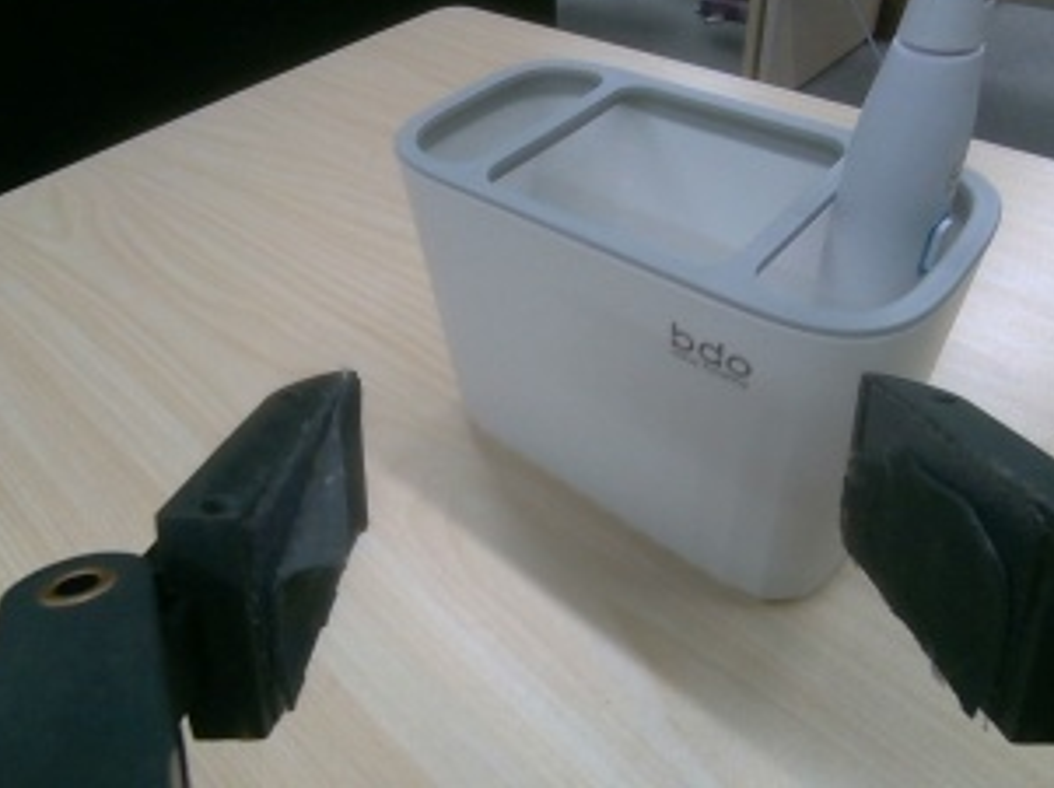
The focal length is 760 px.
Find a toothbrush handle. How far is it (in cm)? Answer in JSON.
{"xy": [919, 127], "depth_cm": 14.9}
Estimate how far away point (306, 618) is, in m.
0.078
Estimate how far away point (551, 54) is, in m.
0.520
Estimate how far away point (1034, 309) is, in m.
0.305
